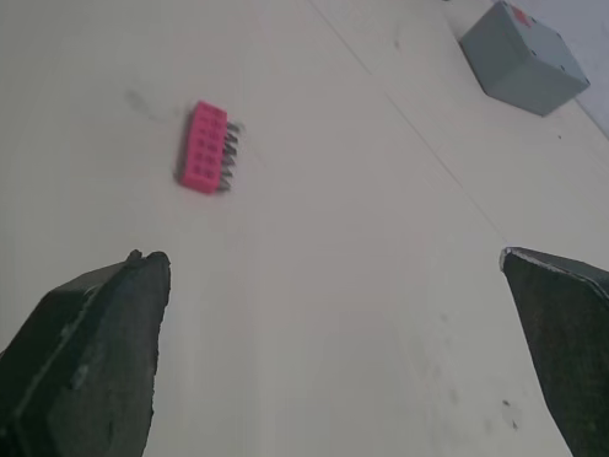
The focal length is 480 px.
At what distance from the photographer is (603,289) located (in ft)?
0.23

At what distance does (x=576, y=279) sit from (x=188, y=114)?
0.19 metres

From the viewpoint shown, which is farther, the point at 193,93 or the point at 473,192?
the point at 473,192

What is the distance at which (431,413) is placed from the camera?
234 mm

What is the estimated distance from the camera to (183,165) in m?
0.21

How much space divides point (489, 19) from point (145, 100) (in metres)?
0.39

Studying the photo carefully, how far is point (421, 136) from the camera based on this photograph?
35.4cm

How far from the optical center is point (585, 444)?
74mm

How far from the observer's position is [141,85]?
0.728 ft

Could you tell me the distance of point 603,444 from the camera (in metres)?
0.07

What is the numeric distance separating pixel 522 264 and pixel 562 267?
0.01 meters

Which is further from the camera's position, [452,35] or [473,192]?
[452,35]

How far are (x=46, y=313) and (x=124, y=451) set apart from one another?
24 millimetres

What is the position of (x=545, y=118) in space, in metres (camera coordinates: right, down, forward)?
(0.274, -0.126, 0.542)

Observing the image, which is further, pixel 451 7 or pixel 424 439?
pixel 451 7

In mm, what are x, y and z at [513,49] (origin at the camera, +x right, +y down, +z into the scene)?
(199, -171, 451)

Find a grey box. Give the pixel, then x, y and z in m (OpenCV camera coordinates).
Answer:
(524, 58), at (0.205, -0.159, 0.442)

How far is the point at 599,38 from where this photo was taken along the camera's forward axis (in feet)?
1.99
